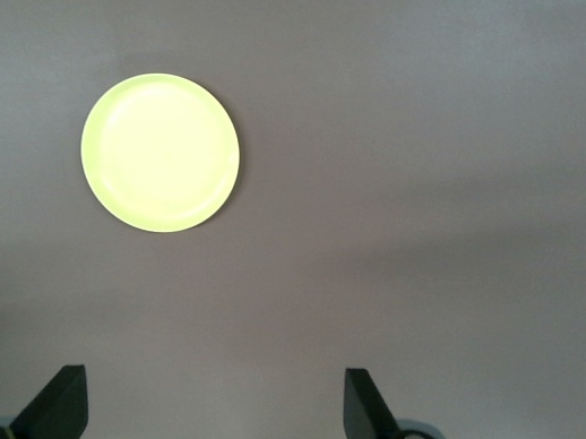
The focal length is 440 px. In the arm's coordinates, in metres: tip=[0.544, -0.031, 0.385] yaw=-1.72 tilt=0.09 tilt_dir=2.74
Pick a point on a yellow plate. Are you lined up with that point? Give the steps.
Yellow plate: at (160, 145)
Going straight down, the gripper lands at: (244, 205)
Offset right in the image ~ -0.099 m
Offset up in the image ~ 0.073 m
Image right, in the arm's axes = (cos(yaw), sin(yaw)) = (cos(-1.72), sin(-1.72)) = (-0.149, -0.989)
Image up, in the arm's axes = (-sin(yaw), cos(yaw)) = (0.989, -0.149)
Move = offset right * image right + offset up * image up = -0.099 * (-0.149, -0.989) + 0.073 * (0.989, -0.149) = (0.087, 0.087) m
New position = tip + move = (0.544, -0.031) + (0.087, 0.087) = (0.631, 0.056) m
Distance to move = sqrt(0.087**2 + 0.087**2) = 0.123 m
Lined up (within 0.02 m)? 0.123 >= 0.02, so no
